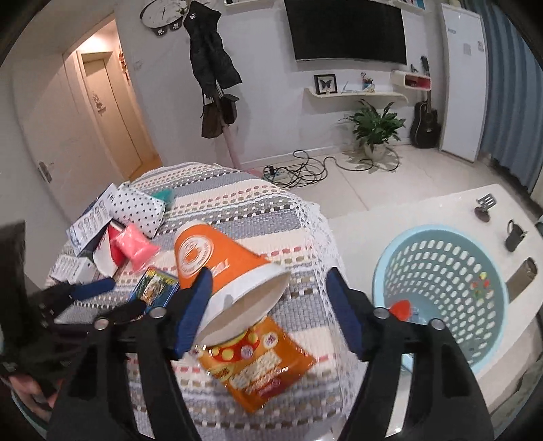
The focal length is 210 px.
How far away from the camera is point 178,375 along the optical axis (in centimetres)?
14.9

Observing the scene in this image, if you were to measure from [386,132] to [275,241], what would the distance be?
5.498 feet

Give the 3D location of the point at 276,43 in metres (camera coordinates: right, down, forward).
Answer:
(0.043, -1.387, 1.204)

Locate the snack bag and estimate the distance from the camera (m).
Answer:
[261, 360], 0.150 m

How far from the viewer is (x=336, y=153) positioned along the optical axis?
1865mm

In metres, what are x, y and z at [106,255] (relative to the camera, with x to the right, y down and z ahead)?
(-0.245, 0.053, 0.237)

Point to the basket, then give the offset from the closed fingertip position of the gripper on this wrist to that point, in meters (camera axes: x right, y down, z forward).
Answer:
(441, 292), offset (0.387, 0.126, 0.206)

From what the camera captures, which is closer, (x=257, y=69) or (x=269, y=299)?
(x=269, y=299)

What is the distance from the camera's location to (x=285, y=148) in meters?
1.853

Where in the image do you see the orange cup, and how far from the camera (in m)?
(224,271), 0.165 m

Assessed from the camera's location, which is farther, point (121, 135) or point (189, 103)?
point (121, 135)

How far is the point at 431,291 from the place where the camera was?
355 millimetres

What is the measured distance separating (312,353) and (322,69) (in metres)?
1.879

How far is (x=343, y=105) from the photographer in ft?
5.227

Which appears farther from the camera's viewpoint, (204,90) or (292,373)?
(204,90)

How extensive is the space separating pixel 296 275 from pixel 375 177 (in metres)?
1.591

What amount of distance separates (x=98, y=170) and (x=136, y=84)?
1.034 metres

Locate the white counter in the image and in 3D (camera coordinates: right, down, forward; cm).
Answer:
(407, 210), at (50.9, -3.7, 65.8)

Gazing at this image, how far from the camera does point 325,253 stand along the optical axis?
233 mm

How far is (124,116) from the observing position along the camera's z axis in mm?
2397

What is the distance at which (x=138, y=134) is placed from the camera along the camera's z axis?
269.0cm
